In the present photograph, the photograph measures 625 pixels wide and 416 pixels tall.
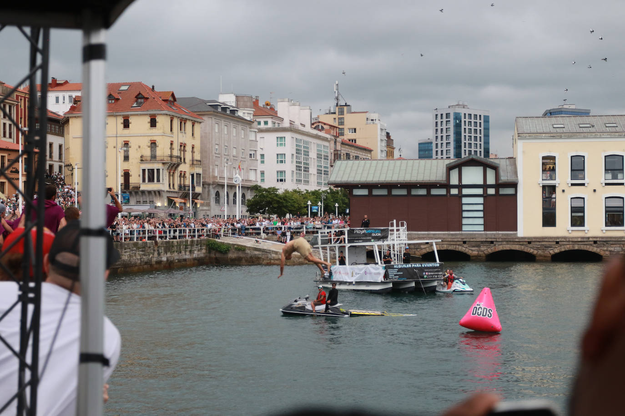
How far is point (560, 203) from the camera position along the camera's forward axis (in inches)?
2452

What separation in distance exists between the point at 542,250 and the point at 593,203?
19.9 feet

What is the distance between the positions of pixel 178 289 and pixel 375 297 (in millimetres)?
11683

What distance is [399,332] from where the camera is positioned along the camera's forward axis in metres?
27.1

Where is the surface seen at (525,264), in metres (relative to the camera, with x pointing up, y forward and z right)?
(-4.64, 58.03, 17.32)

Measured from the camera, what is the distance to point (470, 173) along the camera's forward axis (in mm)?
63000

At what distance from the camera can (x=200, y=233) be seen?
62.2 meters

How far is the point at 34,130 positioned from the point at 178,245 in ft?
176

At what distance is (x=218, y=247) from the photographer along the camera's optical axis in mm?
61250

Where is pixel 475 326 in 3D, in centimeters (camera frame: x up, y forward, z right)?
(-440, 2653, 604)

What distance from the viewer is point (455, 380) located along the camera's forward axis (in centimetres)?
1939

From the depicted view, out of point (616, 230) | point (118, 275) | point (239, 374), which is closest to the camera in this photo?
point (239, 374)

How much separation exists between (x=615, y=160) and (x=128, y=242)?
41250mm

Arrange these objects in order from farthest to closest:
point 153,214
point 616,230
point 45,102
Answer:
point 153,214, point 616,230, point 45,102

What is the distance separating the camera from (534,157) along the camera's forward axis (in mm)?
62375

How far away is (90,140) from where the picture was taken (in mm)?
3072

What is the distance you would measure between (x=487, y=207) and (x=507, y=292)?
2450 cm

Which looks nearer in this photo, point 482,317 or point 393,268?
point 482,317

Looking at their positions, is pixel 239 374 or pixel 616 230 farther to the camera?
pixel 616 230

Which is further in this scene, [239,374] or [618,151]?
[618,151]

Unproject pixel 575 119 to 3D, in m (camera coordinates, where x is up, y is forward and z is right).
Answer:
(7.89, 63.66, 23.47)

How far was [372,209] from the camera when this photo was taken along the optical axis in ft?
211

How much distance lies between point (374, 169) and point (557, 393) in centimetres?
4804
